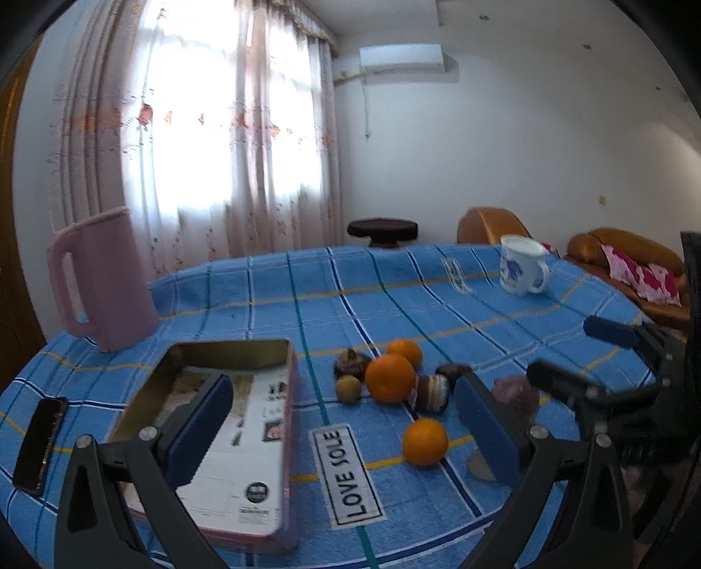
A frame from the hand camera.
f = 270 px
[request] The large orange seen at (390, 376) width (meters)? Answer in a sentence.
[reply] Width-wise, the large orange seen at (390, 376) comes in at 0.045 meters.
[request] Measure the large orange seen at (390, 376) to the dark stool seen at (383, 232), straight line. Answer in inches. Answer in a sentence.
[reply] Measured in 3D, the distance from the large orange seen at (390, 376) to the dark stool seen at (383, 232) is 78.1 inches.
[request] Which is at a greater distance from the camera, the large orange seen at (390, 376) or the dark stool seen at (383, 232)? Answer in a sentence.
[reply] Out of the large orange seen at (390, 376) and the dark stool seen at (383, 232), the one further from the camera is the dark stool.
